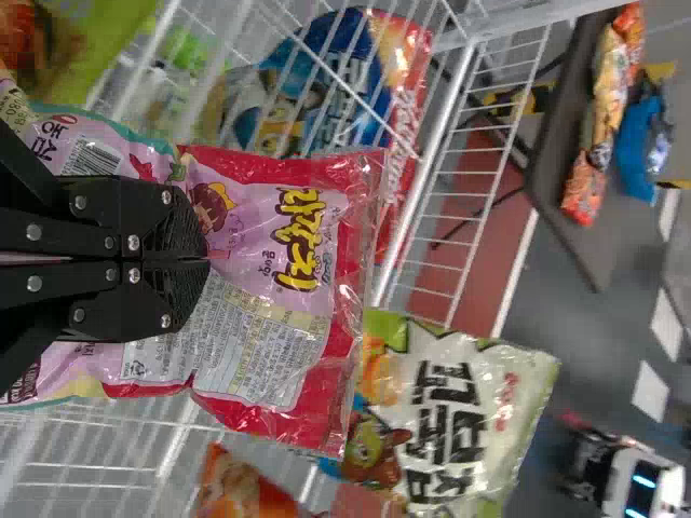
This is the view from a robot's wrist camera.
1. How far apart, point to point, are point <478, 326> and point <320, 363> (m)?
Approx. 2.495 m
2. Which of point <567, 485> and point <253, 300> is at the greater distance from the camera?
Point <567, 485>
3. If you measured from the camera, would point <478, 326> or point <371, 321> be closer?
Point <371, 321>
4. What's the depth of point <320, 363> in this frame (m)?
Approx. 0.166 m
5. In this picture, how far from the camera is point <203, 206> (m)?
Approx. 0.156 m
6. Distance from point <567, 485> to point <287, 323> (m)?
Approx. 4.468 m
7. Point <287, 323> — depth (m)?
Approx. 0.163 m
